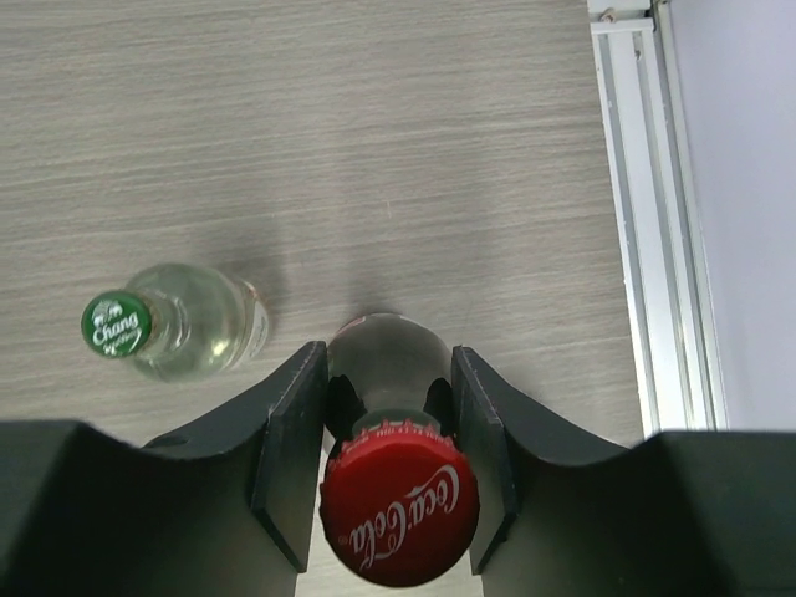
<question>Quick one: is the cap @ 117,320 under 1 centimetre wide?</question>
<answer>no</answer>
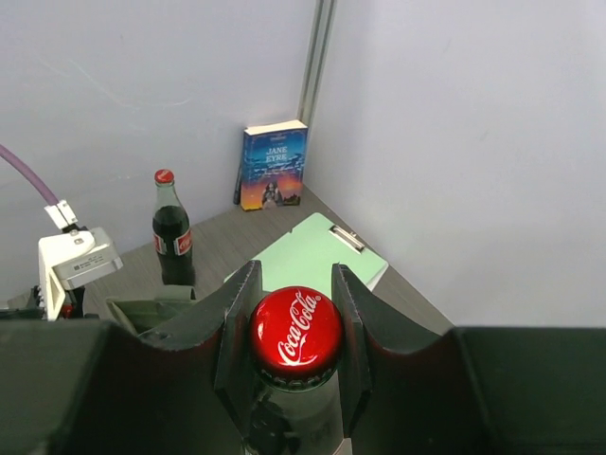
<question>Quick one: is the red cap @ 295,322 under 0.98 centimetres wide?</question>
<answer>no</answer>
